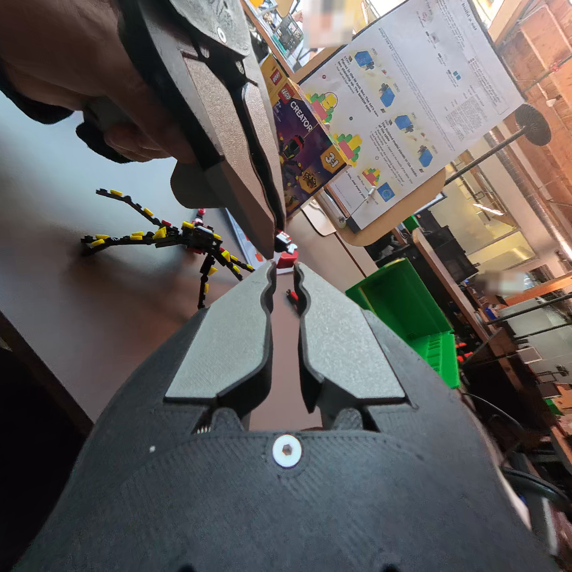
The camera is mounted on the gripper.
> So is the printed sheet seen at (402, 108) further from the camera than 90 cm, would you say? Reply YES or NO.
NO.
> Find the distance between the black-and-yellow spider model seen at (192, 236) and the camera.
18.5 cm.
> How far away does the lego box seen at (303, 145) sit from the point where this was shot?
38.5 cm.
> For my depth test, please say which of the surface at (276, 351) and the surface at (175, 185) is the farther object.
The surface at (276, 351).
> distance camera the surface at (522, 511)
34.5 cm.
